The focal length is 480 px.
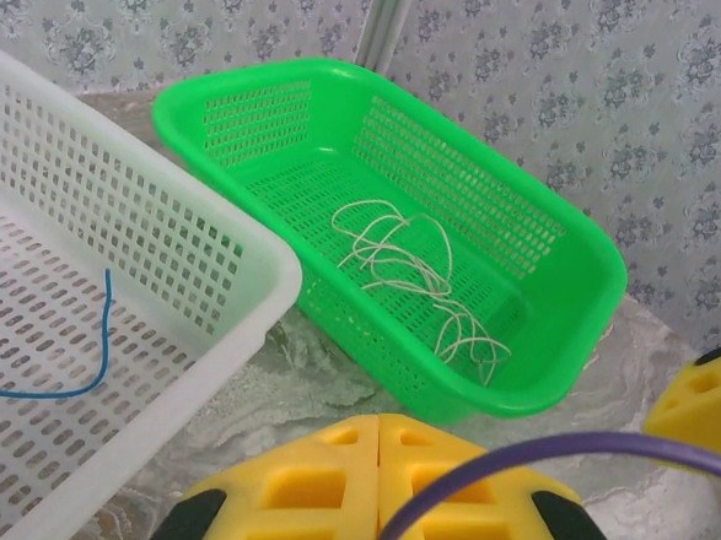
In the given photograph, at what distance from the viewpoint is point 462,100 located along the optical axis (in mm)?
707

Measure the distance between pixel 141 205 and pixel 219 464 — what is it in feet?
0.57

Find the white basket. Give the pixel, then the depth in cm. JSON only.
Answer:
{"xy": [218, 230], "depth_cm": 30.1}

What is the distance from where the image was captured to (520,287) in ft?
1.58

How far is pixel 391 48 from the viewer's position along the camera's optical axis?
75.9 centimetres

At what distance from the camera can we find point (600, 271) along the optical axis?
412mm

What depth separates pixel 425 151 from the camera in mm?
503

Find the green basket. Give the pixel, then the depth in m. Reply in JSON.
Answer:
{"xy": [561, 216], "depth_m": 0.442}

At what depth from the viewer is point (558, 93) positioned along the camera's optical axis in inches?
23.84

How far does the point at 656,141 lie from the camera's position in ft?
1.78

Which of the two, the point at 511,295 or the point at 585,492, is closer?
the point at 585,492

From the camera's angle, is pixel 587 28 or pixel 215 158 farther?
pixel 587 28

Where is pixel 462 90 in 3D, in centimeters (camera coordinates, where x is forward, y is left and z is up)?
(70.2, -15.0, 26.6)

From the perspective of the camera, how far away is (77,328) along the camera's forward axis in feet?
1.06

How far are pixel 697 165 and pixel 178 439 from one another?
1.905 feet

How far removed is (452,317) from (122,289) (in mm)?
264

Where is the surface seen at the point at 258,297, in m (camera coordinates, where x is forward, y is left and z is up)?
(0.294, 0.062, -0.017)

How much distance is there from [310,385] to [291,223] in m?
0.16

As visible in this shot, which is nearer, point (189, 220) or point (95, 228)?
point (189, 220)
